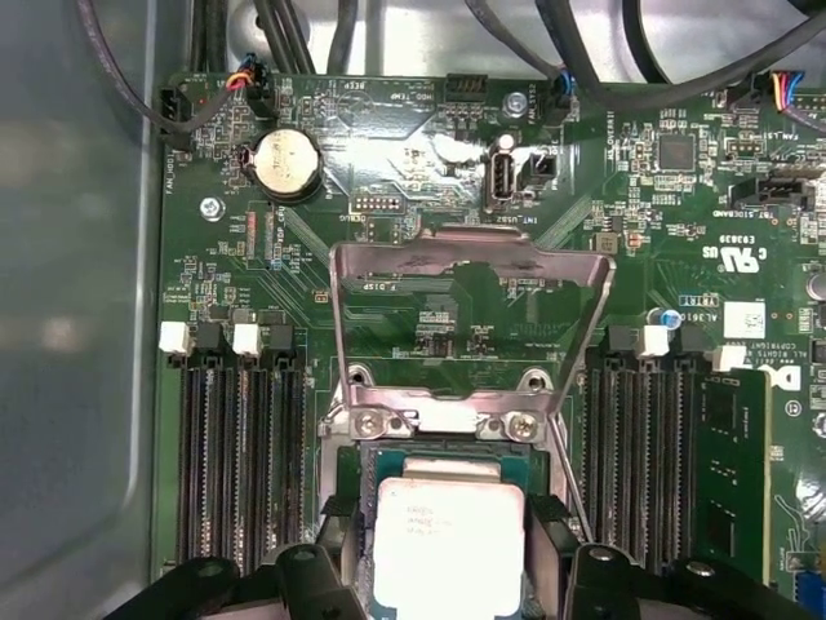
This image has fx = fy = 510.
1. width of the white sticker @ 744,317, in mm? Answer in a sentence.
That'd be about 13 mm.
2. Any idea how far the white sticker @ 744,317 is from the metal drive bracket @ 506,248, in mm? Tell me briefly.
Best guess: 81 mm.
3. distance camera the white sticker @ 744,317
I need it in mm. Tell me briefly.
Approximately 163 mm.
